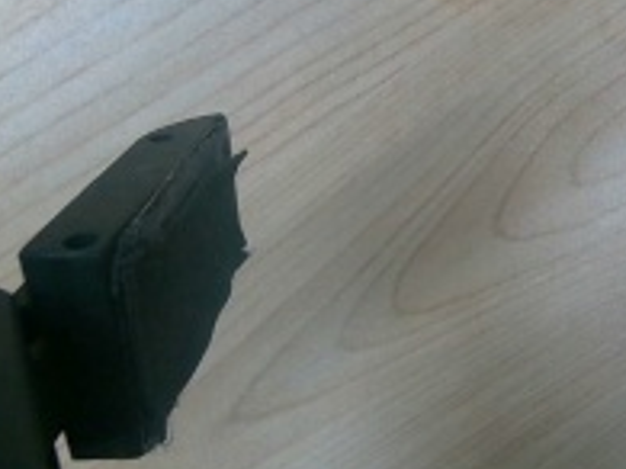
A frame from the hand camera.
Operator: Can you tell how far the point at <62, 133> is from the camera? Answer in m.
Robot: 0.174 m
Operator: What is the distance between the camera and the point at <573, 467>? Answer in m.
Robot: 0.168 m
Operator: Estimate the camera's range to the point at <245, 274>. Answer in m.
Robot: 0.172 m
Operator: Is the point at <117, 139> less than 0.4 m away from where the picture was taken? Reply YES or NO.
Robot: YES
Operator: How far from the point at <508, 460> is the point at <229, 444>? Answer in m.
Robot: 0.068 m
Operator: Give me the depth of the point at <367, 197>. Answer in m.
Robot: 0.166 m
